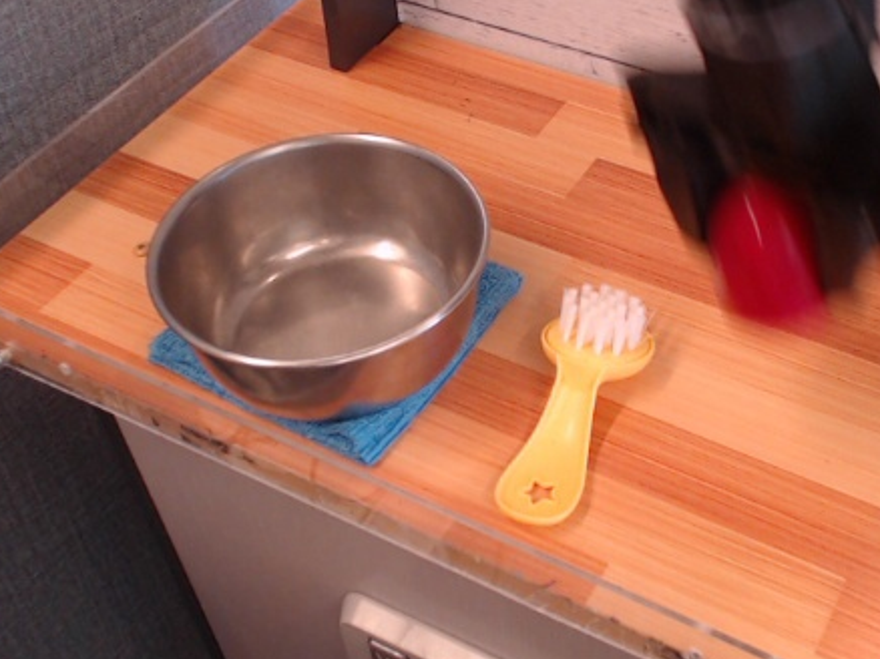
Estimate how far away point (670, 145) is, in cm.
35.9
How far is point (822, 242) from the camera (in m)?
0.35
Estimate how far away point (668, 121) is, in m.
0.36
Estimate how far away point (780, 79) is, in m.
0.31
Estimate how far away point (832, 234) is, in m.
0.34
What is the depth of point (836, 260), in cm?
35.0
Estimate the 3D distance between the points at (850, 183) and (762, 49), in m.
0.06
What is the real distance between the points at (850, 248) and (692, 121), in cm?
6.0
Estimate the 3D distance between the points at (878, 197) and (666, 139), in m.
0.07
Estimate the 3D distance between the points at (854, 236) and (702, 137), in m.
0.06
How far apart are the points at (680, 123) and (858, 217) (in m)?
0.06
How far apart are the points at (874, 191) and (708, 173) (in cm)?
6.0
